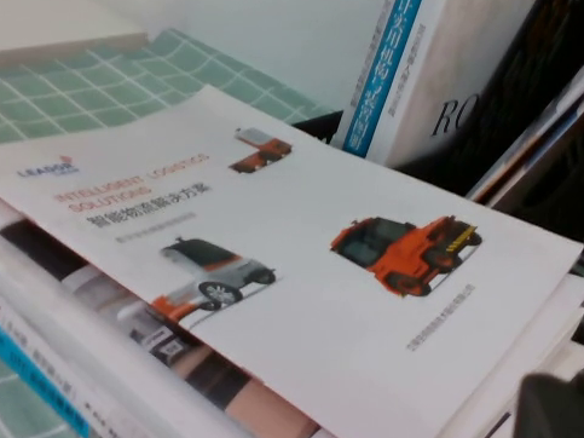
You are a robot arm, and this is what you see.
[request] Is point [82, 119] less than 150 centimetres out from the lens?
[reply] yes
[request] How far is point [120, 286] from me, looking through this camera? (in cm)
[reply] 34.8 centimetres
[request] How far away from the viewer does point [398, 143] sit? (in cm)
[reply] 51.3 centimetres
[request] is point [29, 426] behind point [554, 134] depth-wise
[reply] no
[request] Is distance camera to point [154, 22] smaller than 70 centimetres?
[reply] no
